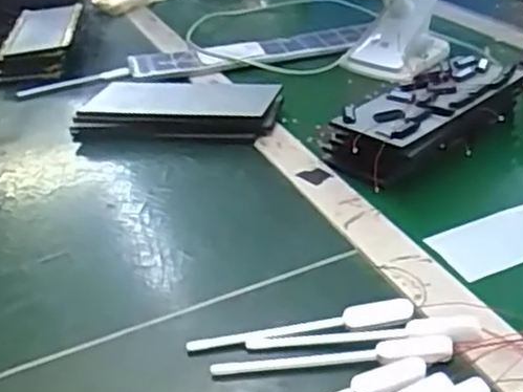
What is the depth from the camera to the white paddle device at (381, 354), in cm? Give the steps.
Edge pixels: (215, 364), (454, 348)
Actual size across the line of sight ≈ 14.5 cm
Apparent size = √((454 − 215)² + (364 − 348)²) = 240 px
Focal length ≈ 710 px
Depth = focal length × actual size / apparent size = 710 × 14.5 / 240 = 42.9 cm
